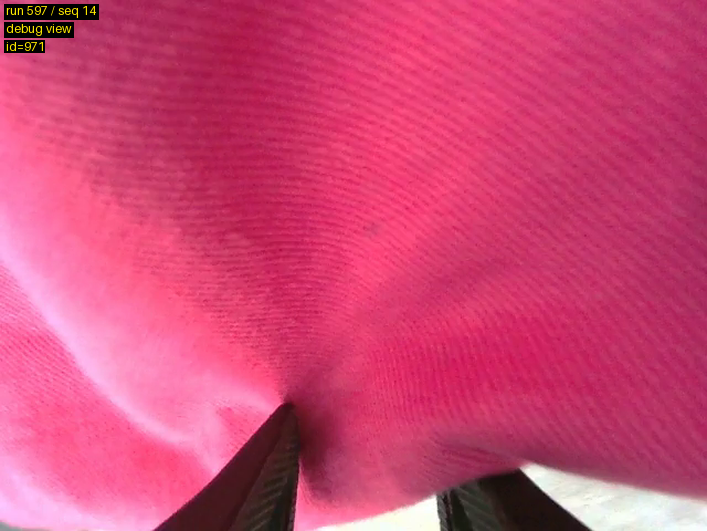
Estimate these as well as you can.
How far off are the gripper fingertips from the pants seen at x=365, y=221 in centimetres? 4.7 centimeters
